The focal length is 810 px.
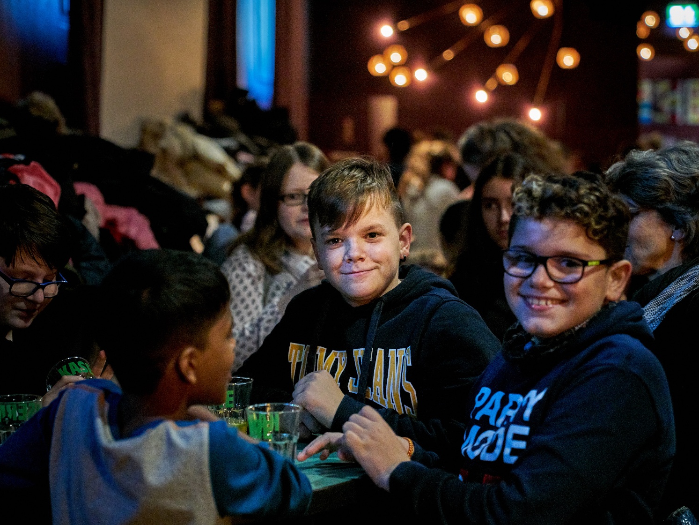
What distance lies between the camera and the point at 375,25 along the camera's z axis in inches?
552

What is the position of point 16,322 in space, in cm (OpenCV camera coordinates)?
(-96, 17, 234)

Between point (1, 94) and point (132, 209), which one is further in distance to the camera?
point (1, 94)

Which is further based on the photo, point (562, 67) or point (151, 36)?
point (562, 67)

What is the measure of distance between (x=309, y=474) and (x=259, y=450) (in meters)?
0.32

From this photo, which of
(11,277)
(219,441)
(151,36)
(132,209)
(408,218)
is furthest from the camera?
(151,36)

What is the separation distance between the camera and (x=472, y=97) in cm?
1405

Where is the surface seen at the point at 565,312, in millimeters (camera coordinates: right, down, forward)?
(467, 108, 1749)

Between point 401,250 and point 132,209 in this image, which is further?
point 132,209

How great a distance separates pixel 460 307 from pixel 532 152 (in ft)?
6.59

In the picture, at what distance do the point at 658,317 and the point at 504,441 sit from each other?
818 millimetres

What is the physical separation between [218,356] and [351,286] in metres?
0.76

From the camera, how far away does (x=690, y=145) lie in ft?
8.33

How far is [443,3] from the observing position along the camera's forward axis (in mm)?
13941

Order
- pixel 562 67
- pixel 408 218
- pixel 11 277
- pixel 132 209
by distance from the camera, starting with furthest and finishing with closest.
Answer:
1. pixel 562 67
2. pixel 408 218
3. pixel 132 209
4. pixel 11 277

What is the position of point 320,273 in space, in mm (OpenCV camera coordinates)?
(-117, 43, 3326)

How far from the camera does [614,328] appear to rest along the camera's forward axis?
171 centimetres

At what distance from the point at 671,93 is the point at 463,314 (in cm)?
1709

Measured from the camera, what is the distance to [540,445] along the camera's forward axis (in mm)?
1617

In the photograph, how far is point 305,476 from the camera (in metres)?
1.78

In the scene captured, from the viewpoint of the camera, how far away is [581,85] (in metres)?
13.6

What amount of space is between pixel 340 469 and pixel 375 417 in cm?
16

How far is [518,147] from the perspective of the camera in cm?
422
